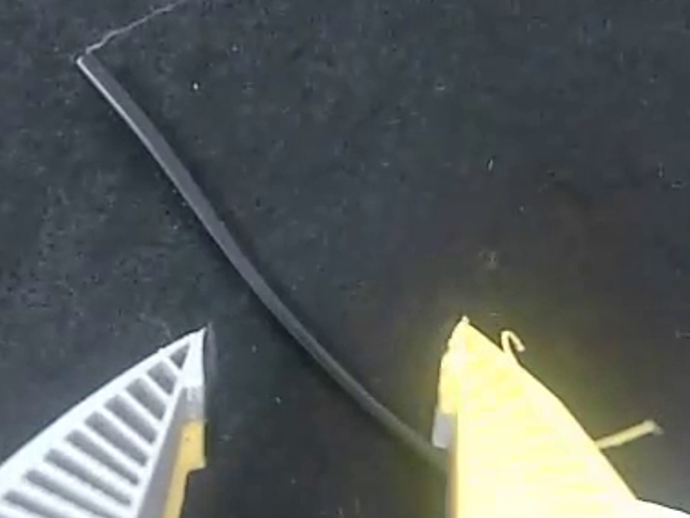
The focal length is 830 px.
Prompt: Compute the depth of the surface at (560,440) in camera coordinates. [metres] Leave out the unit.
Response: 0.098

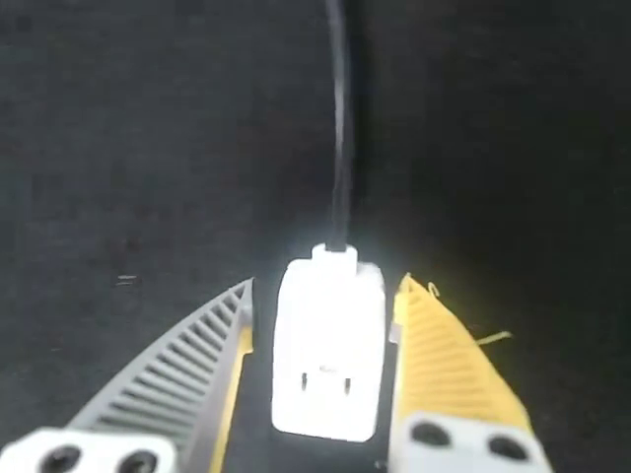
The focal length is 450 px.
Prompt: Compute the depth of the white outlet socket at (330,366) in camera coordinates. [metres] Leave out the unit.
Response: 0.115

